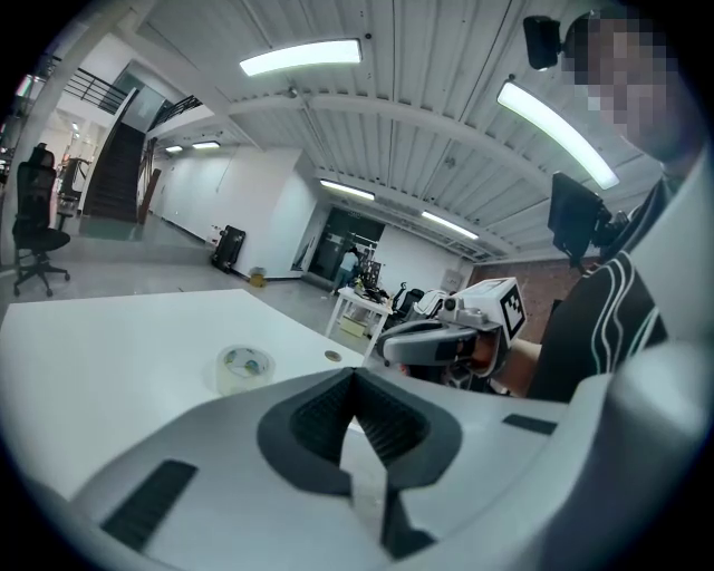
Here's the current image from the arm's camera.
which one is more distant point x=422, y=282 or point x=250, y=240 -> point x=422, y=282
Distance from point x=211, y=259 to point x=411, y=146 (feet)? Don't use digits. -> thirteen feet
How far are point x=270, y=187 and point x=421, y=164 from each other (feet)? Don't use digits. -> eight feet
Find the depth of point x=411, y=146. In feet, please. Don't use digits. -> six feet
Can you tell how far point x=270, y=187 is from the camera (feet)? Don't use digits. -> nine feet
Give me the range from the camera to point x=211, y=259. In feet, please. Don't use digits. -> nine feet
